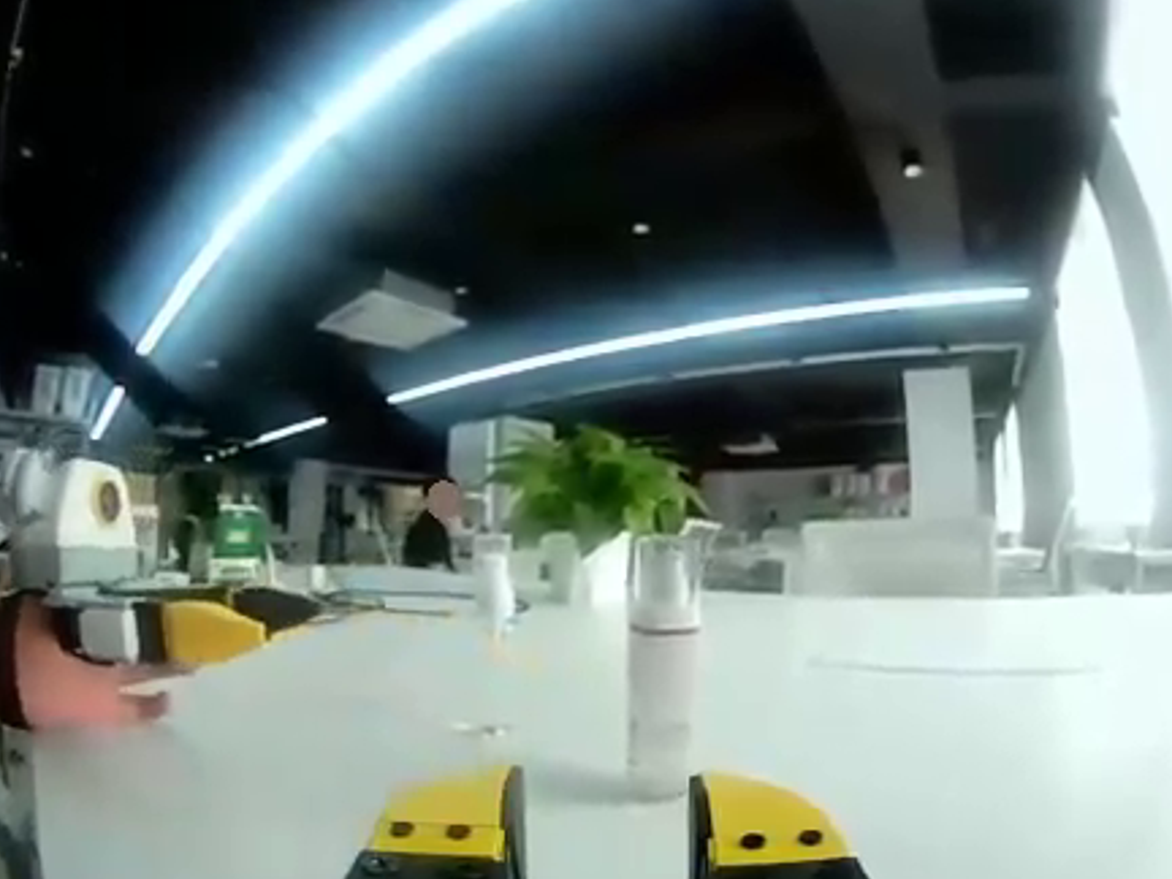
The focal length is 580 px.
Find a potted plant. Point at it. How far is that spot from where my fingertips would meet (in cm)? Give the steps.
Where the fingertips would meet: pixel (673, 736), depth ≈ 12.8 cm
Potted plant: pixel (592, 489), depth ≈ 94.9 cm
Ahead = object depth - fingertip depth = 94.9 - 12.8 = 82.1 cm
Right of the fingertips ≈ -6.5 cm
Down from the fingertips ≈ -7.5 cm
Total distance = sqrt(ahead^2 + right^2 + down^2) = sqrt(82.1^2 + (-6.5)^2 + (-7.5)^2) = 82.7 cm
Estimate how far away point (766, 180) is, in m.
2.615
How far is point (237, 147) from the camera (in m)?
1.977
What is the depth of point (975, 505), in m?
4.376
